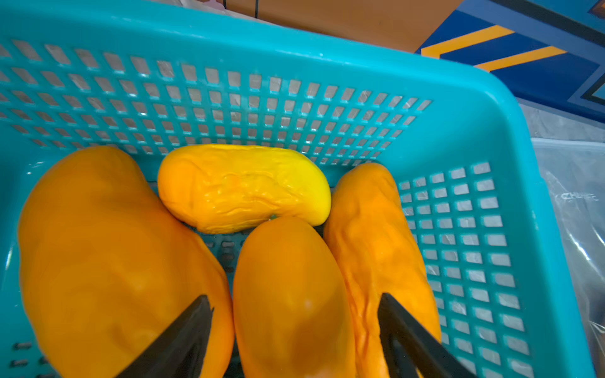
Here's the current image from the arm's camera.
Query: From the jaws, how far left or right is the basket located at (475,98), in centimetres? No need to be exact. Leave out the unit. Use signs: + is right.
Result: 11
Query: Can you tell me the distance from the gripper's fingers to the orange mango located at (288,261), in centimetres? No need to be exact. Leave out the unit.
Result: 2
Query: Moving forward 6 centimetres along where it's aimed, does the hand stay short of the basket located at (475,98)?
Result: yes
